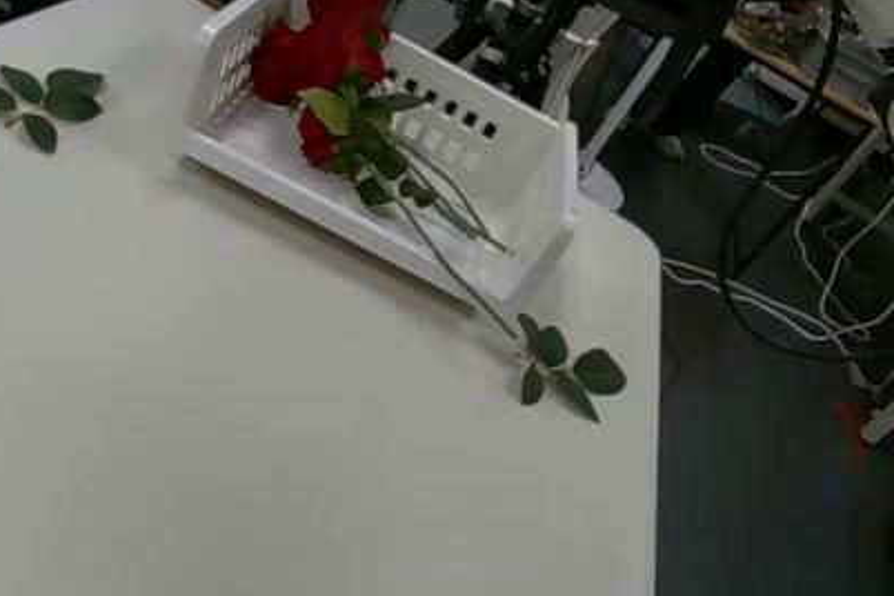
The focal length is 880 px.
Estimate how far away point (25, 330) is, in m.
0.570
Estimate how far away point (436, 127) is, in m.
0.974
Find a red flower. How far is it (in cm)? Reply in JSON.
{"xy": [316, 141], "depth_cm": 84.6}
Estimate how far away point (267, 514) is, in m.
0.545
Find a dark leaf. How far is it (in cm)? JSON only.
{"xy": [599, 374], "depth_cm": 81.2}
